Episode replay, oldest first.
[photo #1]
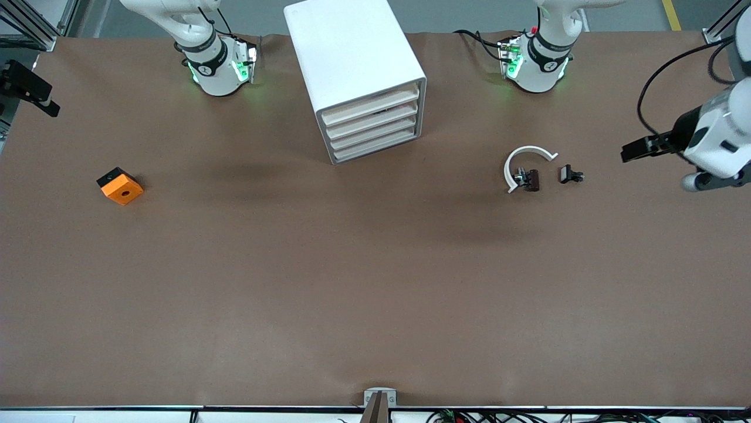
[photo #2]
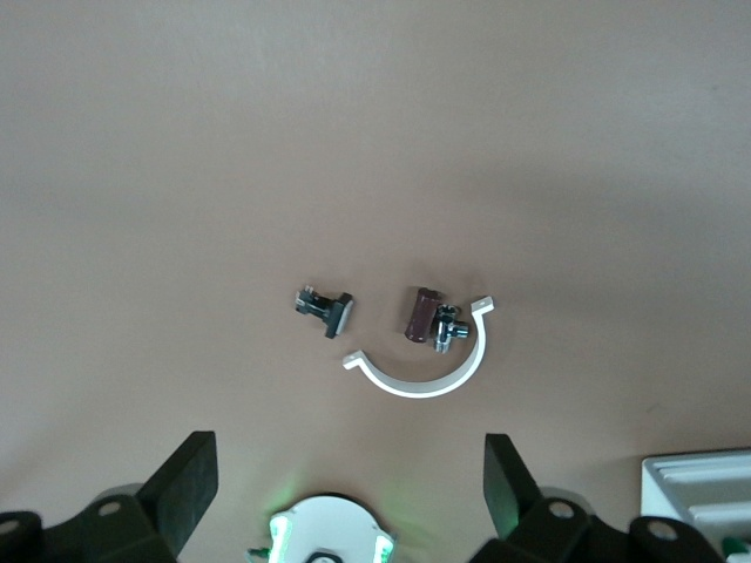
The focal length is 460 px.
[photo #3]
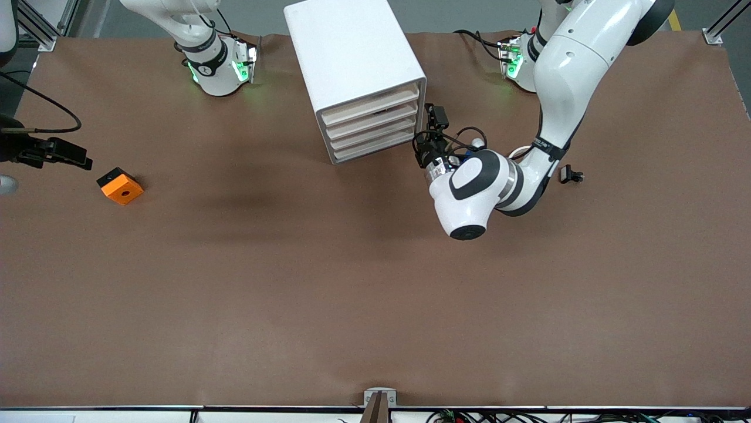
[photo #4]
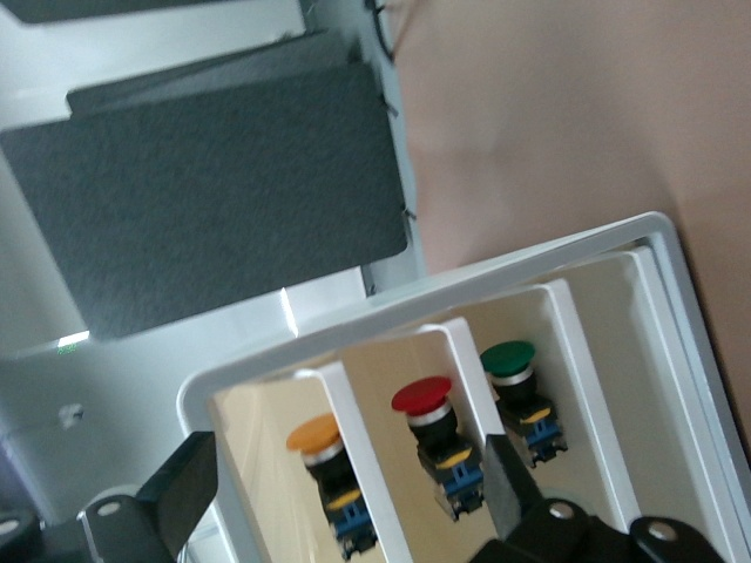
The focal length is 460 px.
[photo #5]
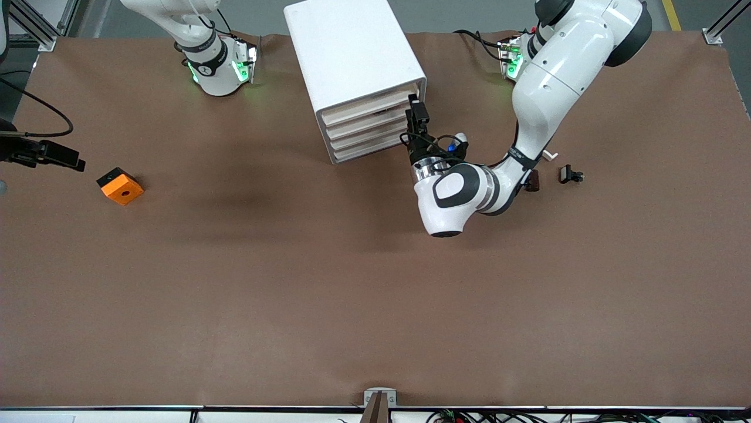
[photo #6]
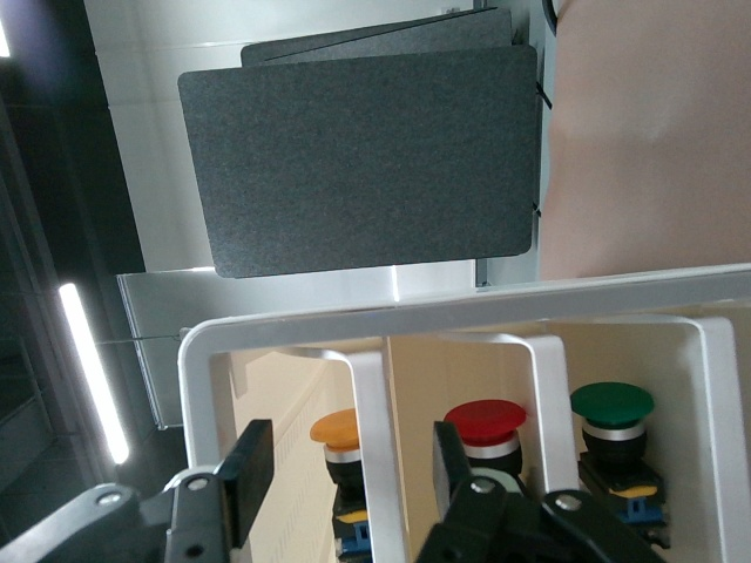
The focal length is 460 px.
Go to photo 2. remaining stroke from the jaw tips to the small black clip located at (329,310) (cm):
38.0
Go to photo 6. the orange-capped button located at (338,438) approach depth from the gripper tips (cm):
5.1
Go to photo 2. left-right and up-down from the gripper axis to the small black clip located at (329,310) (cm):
5.0 left, 0.1 up
